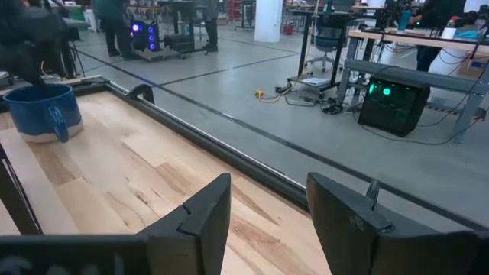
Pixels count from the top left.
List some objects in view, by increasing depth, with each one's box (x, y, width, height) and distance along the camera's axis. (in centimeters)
blue ceramic mug: [3, 84, 80, 59], 43.2 cm
grey metal workbench: [337, 31, 152, 111], 213.4 cm
white bottle: [441, 20, 15, 19], 221.3 cm
black computer tower: [358, 76, 72, 61], 235.8 cm
black office chair: [306, 11, 53, 61], 313.7 cm
black computer tower: [131, 20, 30, 32], 454.2 cm
black office chair: [193, 6, 13, 35], 491.1 cm

